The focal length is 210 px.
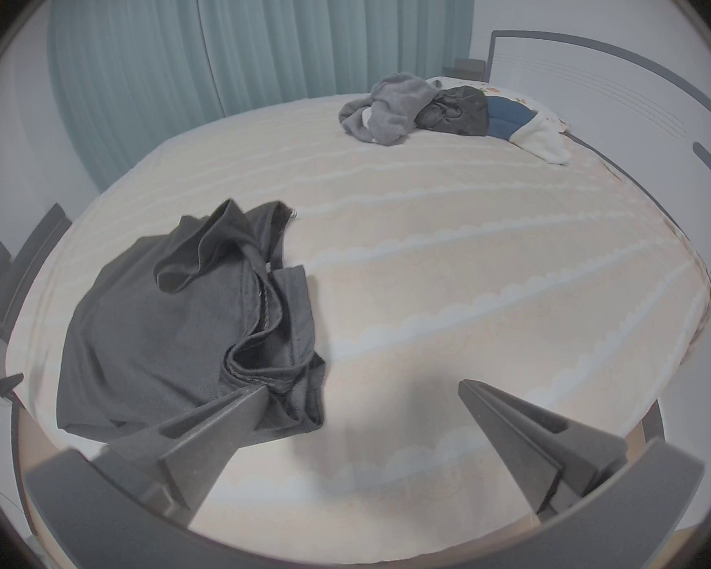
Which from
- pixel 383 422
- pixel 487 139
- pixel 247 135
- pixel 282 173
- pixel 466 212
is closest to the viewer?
pixel 383 422

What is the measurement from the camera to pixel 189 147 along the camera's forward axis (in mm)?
522

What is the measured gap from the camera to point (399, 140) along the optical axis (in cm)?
34.0

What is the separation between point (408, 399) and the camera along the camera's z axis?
0.359 ft

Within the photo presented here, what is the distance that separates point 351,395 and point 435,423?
49 mm

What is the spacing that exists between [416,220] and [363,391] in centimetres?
16.0

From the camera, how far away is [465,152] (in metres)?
0.308

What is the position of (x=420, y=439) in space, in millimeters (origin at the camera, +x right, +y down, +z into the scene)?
(35, 83, 96)

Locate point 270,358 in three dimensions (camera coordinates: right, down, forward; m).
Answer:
(-0.050, 0.044, 0.118)

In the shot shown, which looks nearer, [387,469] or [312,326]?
[387,469]

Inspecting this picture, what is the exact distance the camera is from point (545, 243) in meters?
0.175

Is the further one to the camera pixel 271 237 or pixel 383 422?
pixel 271 237

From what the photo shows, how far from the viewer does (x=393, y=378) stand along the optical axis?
0.117 metres

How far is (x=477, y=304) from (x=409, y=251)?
0.228 feet

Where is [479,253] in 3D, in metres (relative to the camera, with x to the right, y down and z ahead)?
(0.110, -0.027, 0.170)

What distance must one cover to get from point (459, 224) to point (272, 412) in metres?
0.217

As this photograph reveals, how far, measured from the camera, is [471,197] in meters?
0.221

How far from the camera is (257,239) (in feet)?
0.554

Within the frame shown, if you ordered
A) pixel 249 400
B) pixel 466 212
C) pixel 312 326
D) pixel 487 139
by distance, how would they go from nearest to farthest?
pixel 249 400, pixel 312 326, pixel 466 212, pixel 487 139

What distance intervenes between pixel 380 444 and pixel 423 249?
146 millimetres

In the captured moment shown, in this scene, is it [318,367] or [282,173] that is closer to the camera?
[318,367]

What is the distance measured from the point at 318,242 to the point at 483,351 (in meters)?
0.156

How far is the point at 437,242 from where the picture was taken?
0.180 m
